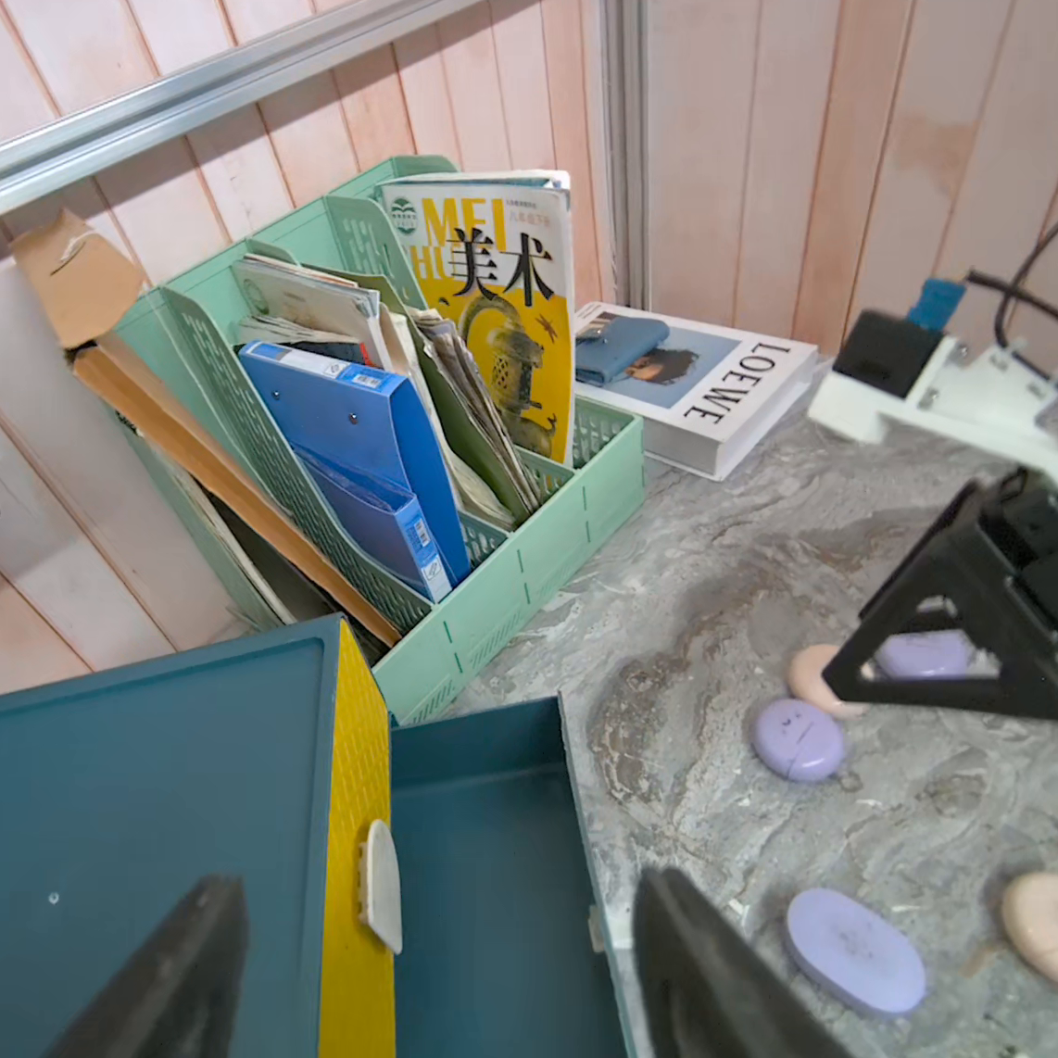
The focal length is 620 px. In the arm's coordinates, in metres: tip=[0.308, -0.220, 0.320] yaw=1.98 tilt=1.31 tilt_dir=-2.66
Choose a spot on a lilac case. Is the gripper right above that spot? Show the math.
Lilac case: pixel (864, 962)
Where the gripper would land: below the picture
Offset right in the picture ≈ 0.140 m
Offset up in the picture ≈ 0.058 m
Picture right, in the arm's axes = (cos(yaw), sin(yaw)) = (cos(1.98), sin(1.98)) = (-0.398, 0.917)
Picture up, in the arm's axes = (-sin(yaw), cos(yaw)) = (-0.917, -0.398)
Move = offset right · picture right + offset up · picture up = 0.140 · (-0.398, 0.917) + 0.058 · (-0.917, -0.398) = (-0.109, 0.105) m
New position = tip + move = (0.308, -0.220) + (-0.109, 0.105) = (0.199, -0.115) m
Length of the move = √((-0.109)² + 0.105²) = 0.151 m
Lined up (within 0.02 m)? 0.151 ≥ 0.02, so no
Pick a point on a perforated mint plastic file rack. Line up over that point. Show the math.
Perforated mint plastic file rack: pixel (438, 641)
Where the gripper would land: below the picture
Offset right in the picture ≈ -0.064 m
Offset up in the picture ≈ 0.248 m
Picture right, in the arm's axes = (cos(yaw), sin(yaw)) = (cos(1.98), sin(1.98)) = (-0.398, 0.917)
Picture up, in the arm's axes = (-sin(yaw), cos(yaw)) = (-0.917, -0.398)
Move = offset right · picture right + offset up · picture up = -0.064 · (-0.398, 0.917) + 0.248 · (-0.917, -0.398) = (-0.202, -0.157) m
New position = tip + move = (0.308, -0.220) + (-0.202, -0.157) = (0.106, -0.377) m
Length of the move = √((-0.202)² + (-0.157)²) = 0.256 m
Lined up before moving (within 0.02 m)? 0.256 ≥ 0.02, so no
